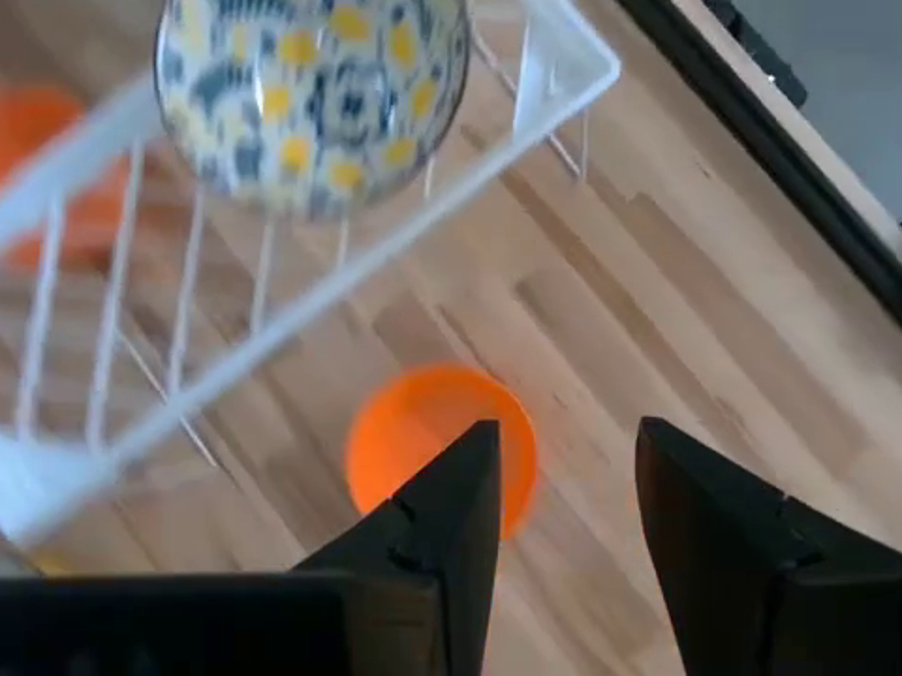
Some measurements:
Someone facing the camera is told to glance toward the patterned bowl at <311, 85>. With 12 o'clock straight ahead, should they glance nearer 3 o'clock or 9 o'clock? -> 3 o'clock.
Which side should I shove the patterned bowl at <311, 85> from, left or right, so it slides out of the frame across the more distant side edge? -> Left.
